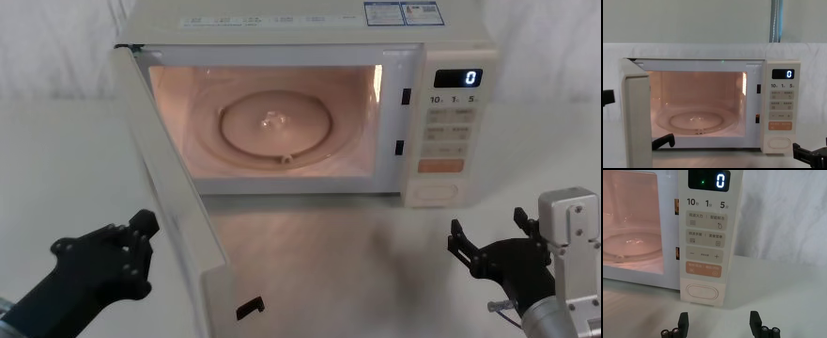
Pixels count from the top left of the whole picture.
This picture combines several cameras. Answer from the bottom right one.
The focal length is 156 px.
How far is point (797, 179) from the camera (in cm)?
48.0
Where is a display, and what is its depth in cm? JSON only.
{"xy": [720, 180], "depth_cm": 19.3}
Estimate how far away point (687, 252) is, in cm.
24.4
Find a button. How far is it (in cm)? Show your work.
Position in the image: (701, 292)
Endpoints: (686, 289), (718, 294)
Size in the image = √((718 − 686)² + (294 − 289)²) = 32 px
Physical size ≈ 5.8 cm
Distance from the camera = focal length × physical size / size in the image = 156 × 5.8 / 32 = 28.3 cm
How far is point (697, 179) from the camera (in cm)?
19.5
